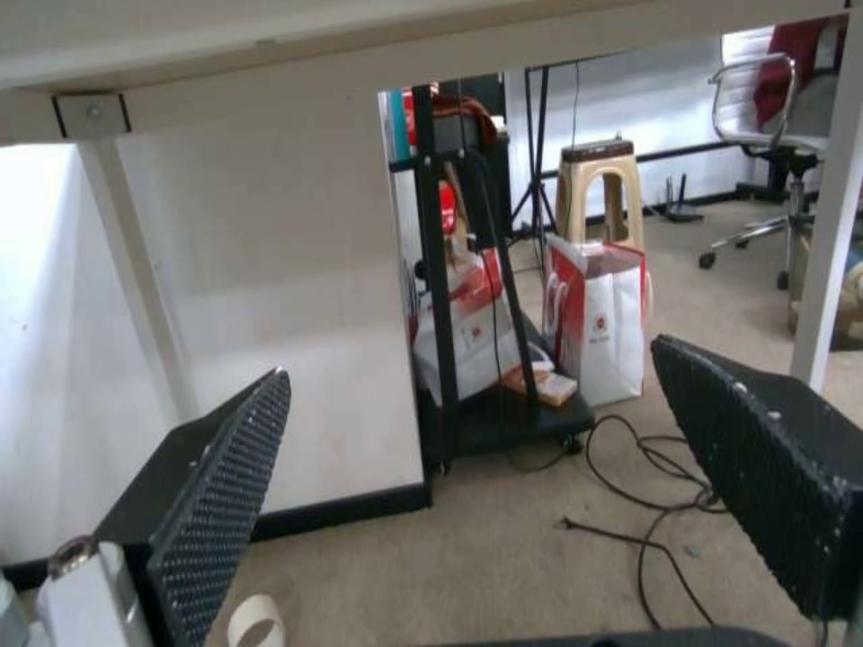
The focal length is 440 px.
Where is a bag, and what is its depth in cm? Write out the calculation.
Pixel: (598, 284)
Edge pixels: (543, 319), (643, 323)
Span in pixels = √((643 − 543)² + (323 − 319)²) = 100 px
True span ≈ 27.5 cm
Distance from the camera = focal length × true span / span in pixels = 440 × 27.5 / 100 = 121.0 cm
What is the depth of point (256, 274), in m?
0.830
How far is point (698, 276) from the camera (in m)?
1.939
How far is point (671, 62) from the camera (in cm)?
276.4
